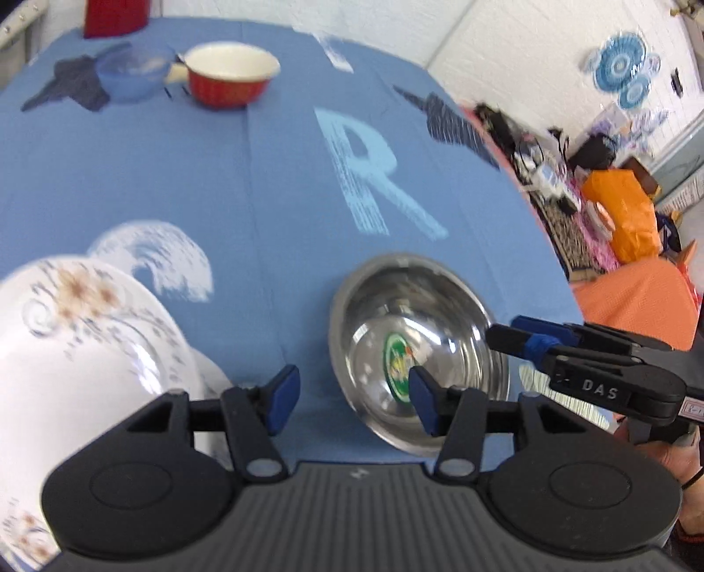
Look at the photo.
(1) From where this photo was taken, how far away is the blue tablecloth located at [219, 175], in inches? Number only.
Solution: 10.2
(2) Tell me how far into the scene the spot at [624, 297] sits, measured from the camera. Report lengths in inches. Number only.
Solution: 26.4
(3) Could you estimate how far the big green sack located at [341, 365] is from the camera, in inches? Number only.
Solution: No big green sack visible.
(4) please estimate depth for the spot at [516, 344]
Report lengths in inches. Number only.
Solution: 7.7
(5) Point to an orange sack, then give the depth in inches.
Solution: [624, 211], 35.7 in
